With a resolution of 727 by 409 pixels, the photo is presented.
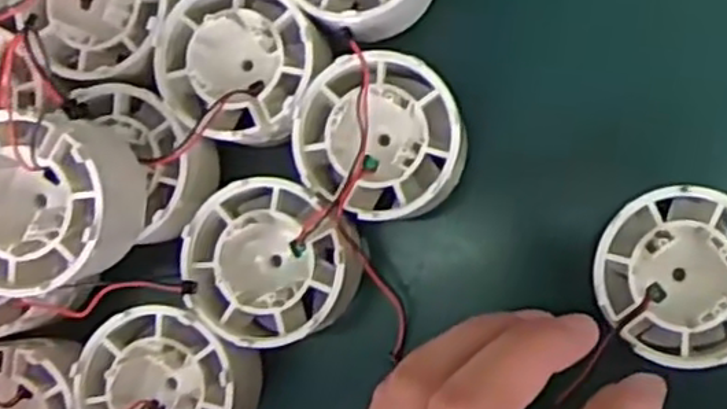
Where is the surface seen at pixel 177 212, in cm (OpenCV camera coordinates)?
(-5.9, 0.2, 28.6)

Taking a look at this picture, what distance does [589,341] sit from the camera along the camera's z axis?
8.59 inches

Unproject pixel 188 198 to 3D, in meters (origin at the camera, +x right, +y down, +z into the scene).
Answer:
(-0.056, -0.002, 0.286)

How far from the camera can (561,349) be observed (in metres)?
0.214

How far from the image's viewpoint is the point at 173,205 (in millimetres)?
285

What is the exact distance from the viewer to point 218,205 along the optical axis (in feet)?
0.918

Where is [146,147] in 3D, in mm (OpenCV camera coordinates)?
(-70, -19, 288)

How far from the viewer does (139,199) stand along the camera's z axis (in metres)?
0.273

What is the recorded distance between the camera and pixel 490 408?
0.655ft

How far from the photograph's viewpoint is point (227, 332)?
27.7 centimetres

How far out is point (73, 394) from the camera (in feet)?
0.939

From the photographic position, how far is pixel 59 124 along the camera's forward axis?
0.253 m

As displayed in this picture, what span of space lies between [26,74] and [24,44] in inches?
0.40
